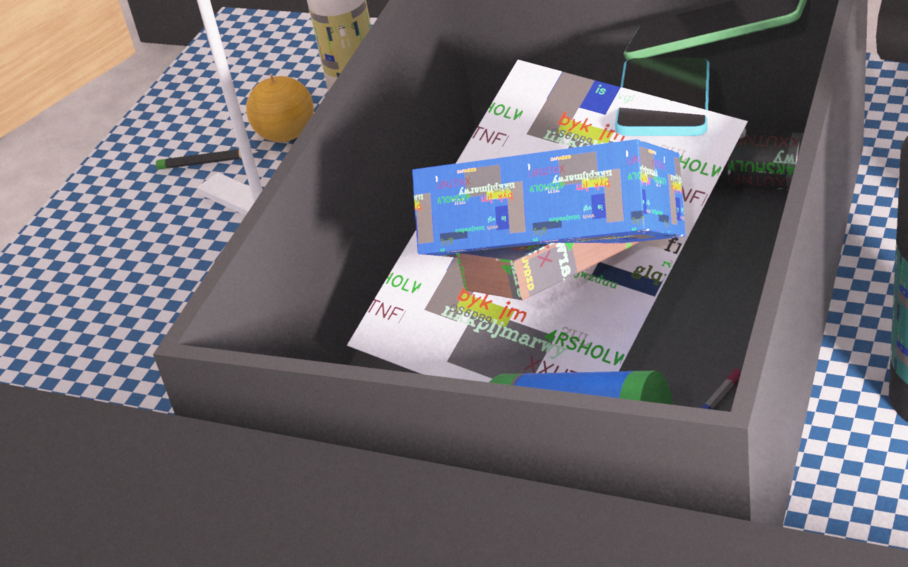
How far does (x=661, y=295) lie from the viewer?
1.336 meters

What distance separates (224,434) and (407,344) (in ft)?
0.970

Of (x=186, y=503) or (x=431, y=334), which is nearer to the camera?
(x=186, y=503)

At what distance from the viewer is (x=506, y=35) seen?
1494 mm

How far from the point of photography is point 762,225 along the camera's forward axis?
4.557 ft

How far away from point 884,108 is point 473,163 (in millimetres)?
597

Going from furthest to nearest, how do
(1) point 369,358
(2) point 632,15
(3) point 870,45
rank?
(3) point 870,45 > (2) point 632,15 > (1) point 369,358

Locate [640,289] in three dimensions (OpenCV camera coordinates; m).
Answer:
(0.142, 0.005, 1.162)

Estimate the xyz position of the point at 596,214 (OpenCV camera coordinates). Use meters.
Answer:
(0.096, -0.047, 1.037)

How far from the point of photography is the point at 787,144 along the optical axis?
1.391 metres

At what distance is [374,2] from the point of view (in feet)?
10.108

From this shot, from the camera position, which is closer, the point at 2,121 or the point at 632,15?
the point at 2,121

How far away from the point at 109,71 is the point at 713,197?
7.085 feet

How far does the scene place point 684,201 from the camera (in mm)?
1193

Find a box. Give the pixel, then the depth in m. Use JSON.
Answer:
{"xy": [550, 199], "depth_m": 1.053}

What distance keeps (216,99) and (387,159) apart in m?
0.406

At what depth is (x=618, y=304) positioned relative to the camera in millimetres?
1160

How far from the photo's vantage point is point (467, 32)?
4.943ft
